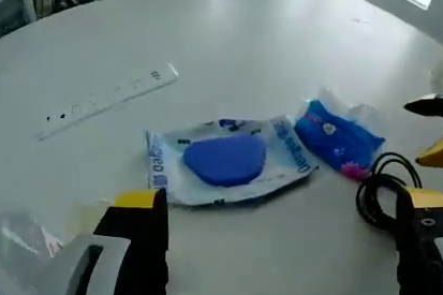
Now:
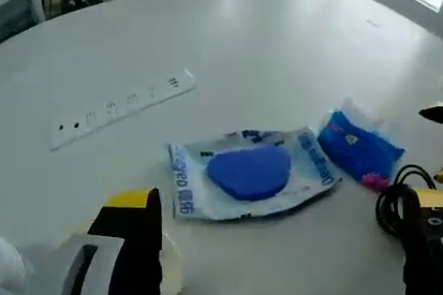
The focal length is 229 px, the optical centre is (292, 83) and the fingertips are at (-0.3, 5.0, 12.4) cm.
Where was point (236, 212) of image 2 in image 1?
[209, 198]
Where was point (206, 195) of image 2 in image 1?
[181, 181]
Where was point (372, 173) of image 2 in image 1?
[352, 162]
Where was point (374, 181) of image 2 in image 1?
[354, 171]
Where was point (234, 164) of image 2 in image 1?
[210, 152]
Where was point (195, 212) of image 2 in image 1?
[168, 197]
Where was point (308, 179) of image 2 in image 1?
[284, 167]
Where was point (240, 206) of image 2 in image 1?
[214, 192]
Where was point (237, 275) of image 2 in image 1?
[211, 261]
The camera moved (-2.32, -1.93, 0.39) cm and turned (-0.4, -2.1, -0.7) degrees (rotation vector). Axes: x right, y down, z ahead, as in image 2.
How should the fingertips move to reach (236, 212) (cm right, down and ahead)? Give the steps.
Same point in image 1: (209, 198)
Lens distortion: too large to triangulate
Estimated depth ~ 22.6 cm
Right of the camera ~ -6.4 cm
Down from the camera ~ 14.8 cm
Offset = (right, down, depth) - fingertips = (-6.4, 14.8, 22.6) - (-0.3, 5.0, 12.4) = (-6.1, 9.8, 10.2) cm
Is that point where the fingertips would close? no
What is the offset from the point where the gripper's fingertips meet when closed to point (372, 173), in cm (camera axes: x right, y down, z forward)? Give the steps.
Same point in image 1: (352, 162)
Lens distortion: too large to triangulate
Estimated depth ~ 31.2 cm
Right of the camera ~ 12.2 cm
Down from the camera ~ 13.6 cm
Offset = (right, down, depth) - fingertips = (12.2, 13.6, 31.2) - (-0.3, 5.0, 12.4) = (12.5, 8.6, 18.8) cm
Is that point where the fingertips would close? no
